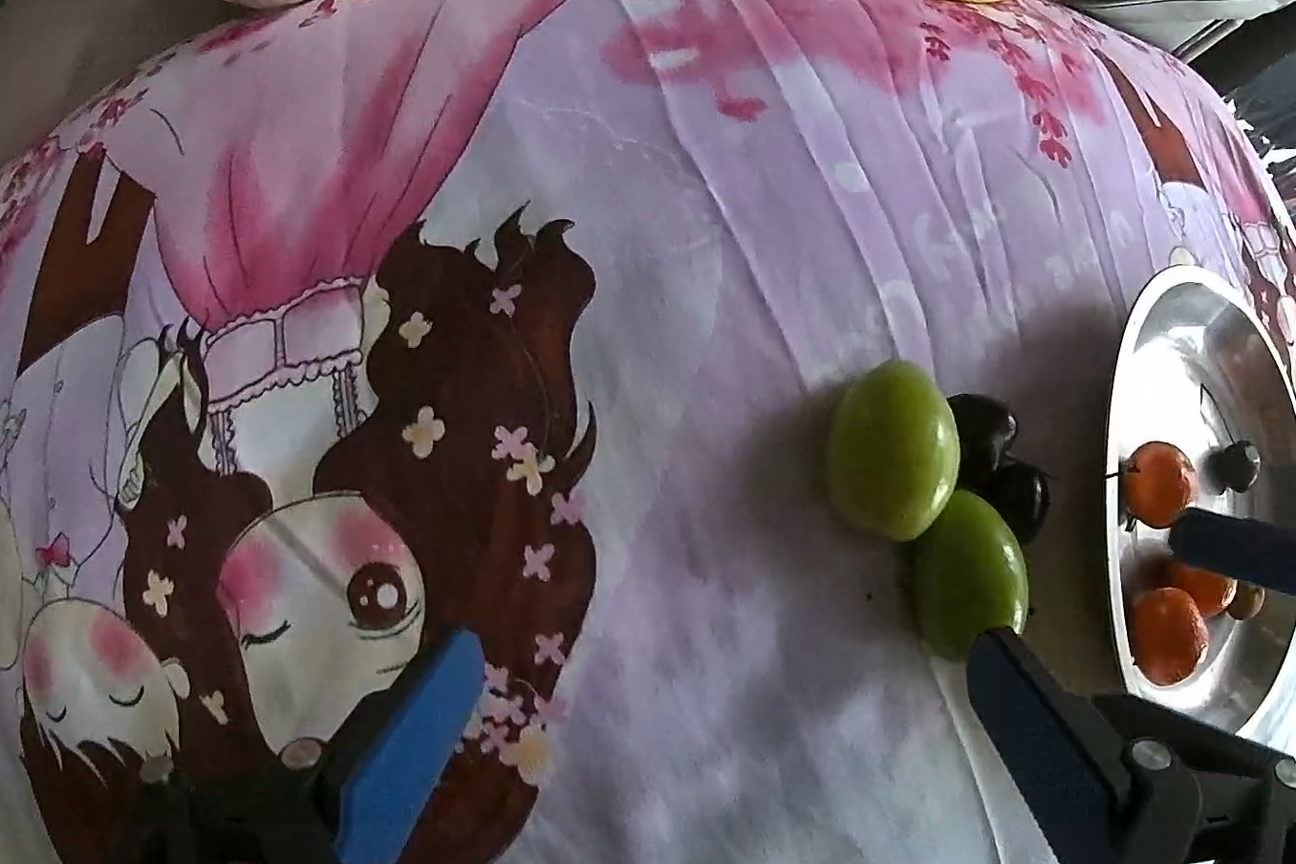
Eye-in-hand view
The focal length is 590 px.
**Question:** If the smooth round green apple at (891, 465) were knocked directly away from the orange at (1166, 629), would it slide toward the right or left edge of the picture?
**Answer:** left

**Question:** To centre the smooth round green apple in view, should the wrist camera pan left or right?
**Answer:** right

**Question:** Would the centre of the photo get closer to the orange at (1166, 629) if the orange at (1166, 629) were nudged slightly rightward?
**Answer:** no

